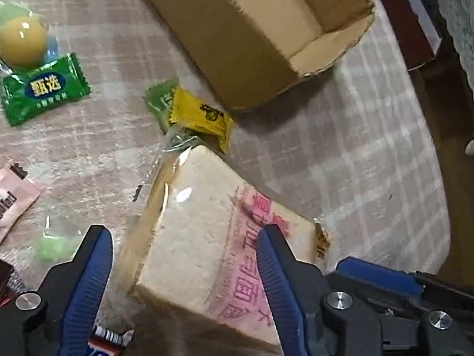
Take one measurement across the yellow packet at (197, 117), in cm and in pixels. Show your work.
Actual span ≈ 4.0 cm
Endpoints: (172, 103), (229, 135)
Span in pixels = √((229 - 172)² + (135 - 103)²) = 65 px
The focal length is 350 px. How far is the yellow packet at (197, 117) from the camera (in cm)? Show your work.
Depth = focal length × actual span / span in pixels = 350 × 4.0 / 65 = 21.5 cm
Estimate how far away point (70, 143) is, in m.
0.173
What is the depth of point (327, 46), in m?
0.243
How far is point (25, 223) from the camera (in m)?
0.152
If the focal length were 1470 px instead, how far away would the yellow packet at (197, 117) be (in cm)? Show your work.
Depth = focal length × actual span / span in pixels = 1470 × 4.0 / 65 = 90.5 cm
